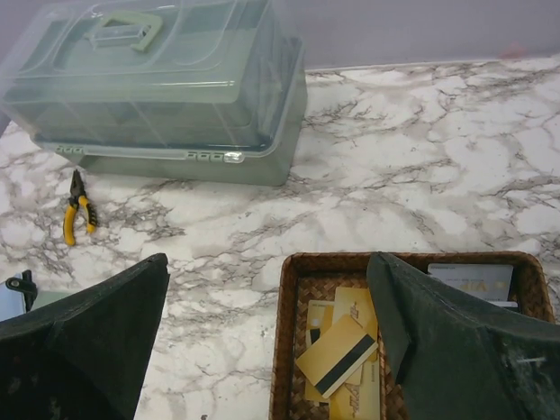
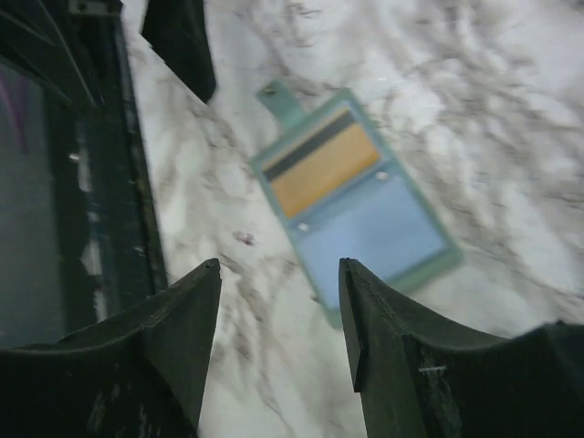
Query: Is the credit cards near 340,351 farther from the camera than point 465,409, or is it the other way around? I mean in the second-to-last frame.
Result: The credit cards near 340,351
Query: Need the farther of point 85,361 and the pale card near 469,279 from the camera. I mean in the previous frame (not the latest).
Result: The pale card near 469,279
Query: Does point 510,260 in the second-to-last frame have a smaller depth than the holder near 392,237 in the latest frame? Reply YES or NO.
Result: NO
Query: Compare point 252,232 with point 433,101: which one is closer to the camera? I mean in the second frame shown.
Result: Point 433,101
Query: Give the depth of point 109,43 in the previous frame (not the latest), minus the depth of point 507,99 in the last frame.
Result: 220 millimeters
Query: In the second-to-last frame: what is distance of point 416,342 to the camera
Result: 103 millimeters
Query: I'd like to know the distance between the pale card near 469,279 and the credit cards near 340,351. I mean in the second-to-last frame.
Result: 167 millimeters
